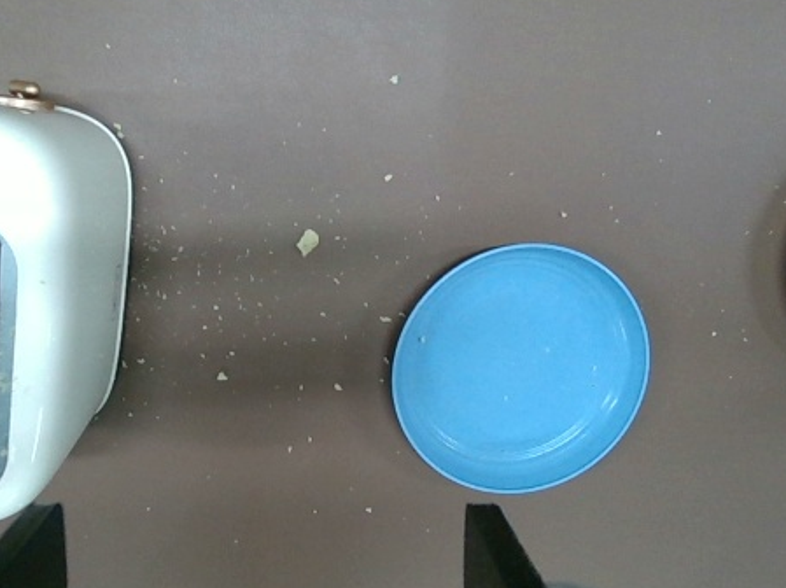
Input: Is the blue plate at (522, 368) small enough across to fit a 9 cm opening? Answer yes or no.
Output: No
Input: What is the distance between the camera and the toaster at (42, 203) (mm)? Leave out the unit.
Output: 329
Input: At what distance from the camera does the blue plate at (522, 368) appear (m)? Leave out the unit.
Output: 0.532
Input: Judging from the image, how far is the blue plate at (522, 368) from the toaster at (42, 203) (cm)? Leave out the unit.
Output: 37.6
